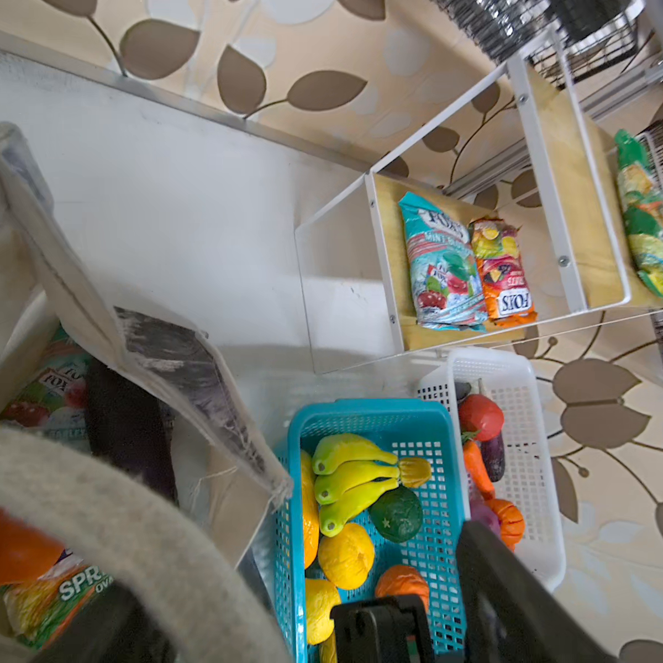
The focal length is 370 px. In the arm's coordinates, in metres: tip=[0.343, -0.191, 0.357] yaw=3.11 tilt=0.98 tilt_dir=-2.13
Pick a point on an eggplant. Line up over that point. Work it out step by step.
Eggplant: at (126, 424)
Where the gripper would land: (106, 491)
Offset right in the picture ≈ -0.011 m, after correcting for the viewing angle (in raw pixels, the point is right of the landing spot)
Offset up in the picture ≈ 0.048 m
Picture right, in the arm's axes = (cos(yaw), sin(yaw)) = (cos(3.11), sin(3.11)) = (-1.000, 0.032)
Picture up, in the arm's axes = (-sin(yaw), cos(yaw)) = (-0.032, -1.000)
Move = offset right × picture right + offset up × picture up = -0.011 × (-1.000, 0.032) + 0.048 × (-0.032, -1.000) = (0.009, -0.048) m
New position = tip + move = (0.343, -0.191) + (0.009, -0.048) = (0.352, -0.239) m
Distance to move = √(0.009² + (-0.048)²) = 0.049 m
Lined up before the move (within 0.02 m)? 0.049 ≥ 0.02, so no
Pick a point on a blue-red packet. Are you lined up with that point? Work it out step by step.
Blue-red packet: at (45, 390)
Where the gripper would land: (106, 491)
Offset right in the picture ≈ -0.063 m
Offset up in the picture ≈ 0.073 m
Picture right, in the arm's axes = (cos(yaw), sin(yaw)) = (cos(3.11), sin(3.11)) = (-1.000, 0.032)
Picture up, in the arm's axes = (-sin(yaw), cos(yaw)) = (-0.032, -1.000)
Move = offset right × picture right + offset up × picture up = -0.063 × (-1.000, 0.032) + 0.073 × (-0.032, -1.000) = (0.061, -0.075) m
New position = tip + move = (0.343, -0.191) + (0.061, -0.075) = (0.404, -0.266) m
Distance to move = √(0.061² + (-0.075)²) = 0.097 m
Lined up (within 0.02 m)? 0.097 ≥ 0.02, so no
